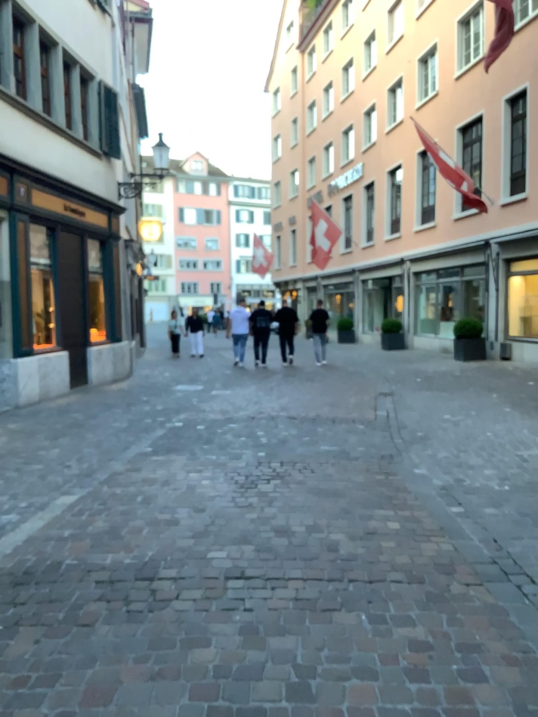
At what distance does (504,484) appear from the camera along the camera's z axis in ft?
14.9

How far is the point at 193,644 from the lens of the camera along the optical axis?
2.38 metres

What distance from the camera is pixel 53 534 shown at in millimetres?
3660

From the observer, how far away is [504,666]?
7.46ft

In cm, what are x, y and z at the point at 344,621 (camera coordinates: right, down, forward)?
(33, 115, 256)

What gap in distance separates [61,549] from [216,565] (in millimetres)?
958

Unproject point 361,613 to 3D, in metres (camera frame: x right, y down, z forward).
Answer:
(0.41, 1.15, 2.63)

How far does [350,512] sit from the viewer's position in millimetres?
3961

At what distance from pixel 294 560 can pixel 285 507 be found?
870mm

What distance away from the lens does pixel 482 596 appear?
2.84 meters

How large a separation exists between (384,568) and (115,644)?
4.60 feet

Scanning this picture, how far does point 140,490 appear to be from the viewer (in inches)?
176

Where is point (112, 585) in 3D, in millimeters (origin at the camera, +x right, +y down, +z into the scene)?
(-756, 1140, 2930)

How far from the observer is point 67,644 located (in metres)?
2.41

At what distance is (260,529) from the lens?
364cm
